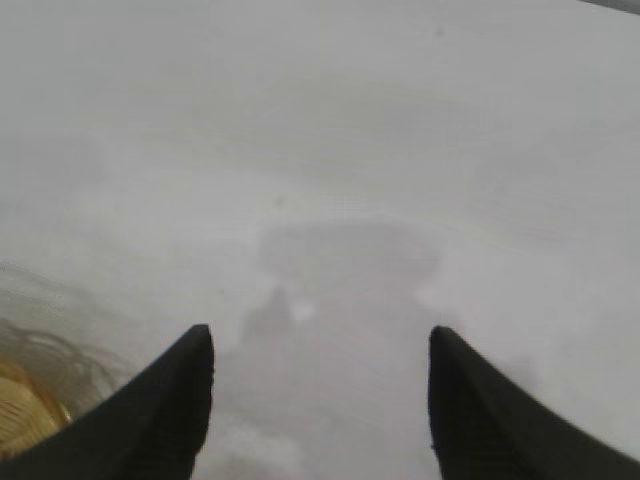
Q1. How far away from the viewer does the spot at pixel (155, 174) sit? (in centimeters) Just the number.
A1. 28.2

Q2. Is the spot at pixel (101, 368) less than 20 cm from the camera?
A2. No

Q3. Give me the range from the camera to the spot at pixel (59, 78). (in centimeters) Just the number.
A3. 29.5

